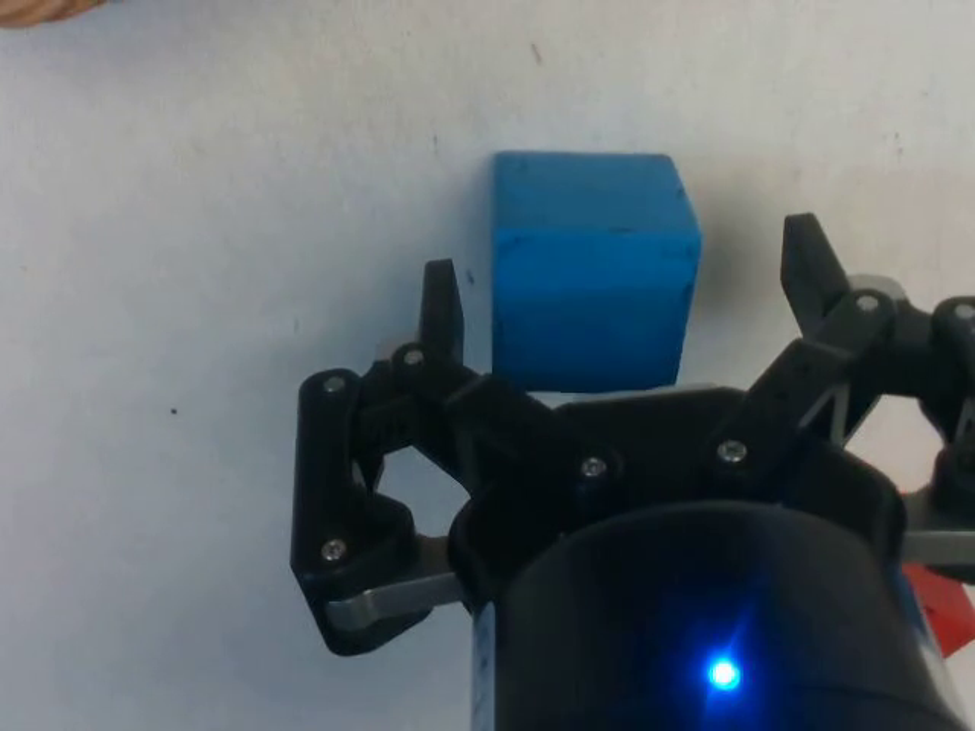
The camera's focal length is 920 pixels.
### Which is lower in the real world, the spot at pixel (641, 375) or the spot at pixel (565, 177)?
spot at pixel (565, 177)

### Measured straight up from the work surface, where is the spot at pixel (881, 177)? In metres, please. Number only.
0.000

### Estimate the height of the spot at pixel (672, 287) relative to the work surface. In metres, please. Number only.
0.050

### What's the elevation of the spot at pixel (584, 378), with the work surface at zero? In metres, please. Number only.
0.050

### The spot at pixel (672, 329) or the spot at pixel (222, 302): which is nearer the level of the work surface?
spot at pixel (222, 302)

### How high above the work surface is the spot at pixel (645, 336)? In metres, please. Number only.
0.050

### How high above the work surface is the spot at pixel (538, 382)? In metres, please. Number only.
0.050

